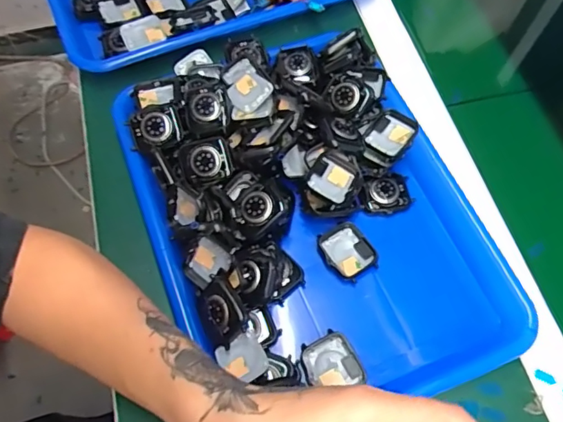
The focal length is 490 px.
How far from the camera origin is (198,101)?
400 millimetres

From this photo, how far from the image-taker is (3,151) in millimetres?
1231

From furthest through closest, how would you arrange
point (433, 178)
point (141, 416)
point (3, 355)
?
point (3, 355) > point (433, 178) > point (141, 416)

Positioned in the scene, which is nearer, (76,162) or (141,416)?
(141,416)

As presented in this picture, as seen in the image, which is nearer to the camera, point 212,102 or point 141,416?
point 141,416

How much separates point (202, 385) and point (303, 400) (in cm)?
5.7

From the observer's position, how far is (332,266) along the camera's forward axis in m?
0.39

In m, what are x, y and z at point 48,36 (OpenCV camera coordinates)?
(-0.643, -0.481, 1.353)

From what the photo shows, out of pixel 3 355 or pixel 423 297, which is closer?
pixel 423 297

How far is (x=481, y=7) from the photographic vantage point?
1207 millimetres

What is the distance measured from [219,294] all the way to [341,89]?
0.21 meters

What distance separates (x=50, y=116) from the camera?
1.32 m

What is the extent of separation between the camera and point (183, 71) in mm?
439

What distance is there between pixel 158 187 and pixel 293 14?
246mm

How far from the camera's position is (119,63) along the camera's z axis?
1.476 feet

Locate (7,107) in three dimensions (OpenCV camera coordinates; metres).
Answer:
(-0.725, -0.275, 1.298)

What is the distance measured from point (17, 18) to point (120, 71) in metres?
1.04

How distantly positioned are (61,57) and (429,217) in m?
1.31

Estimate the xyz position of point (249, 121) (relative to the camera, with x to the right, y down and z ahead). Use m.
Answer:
(-0.026, -0.072, 0.395)

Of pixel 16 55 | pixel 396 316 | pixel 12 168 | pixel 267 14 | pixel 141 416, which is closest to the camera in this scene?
pixel 141 416

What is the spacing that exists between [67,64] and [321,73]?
3.930 feet

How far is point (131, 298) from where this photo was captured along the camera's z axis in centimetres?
31.1

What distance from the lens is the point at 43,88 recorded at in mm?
1347
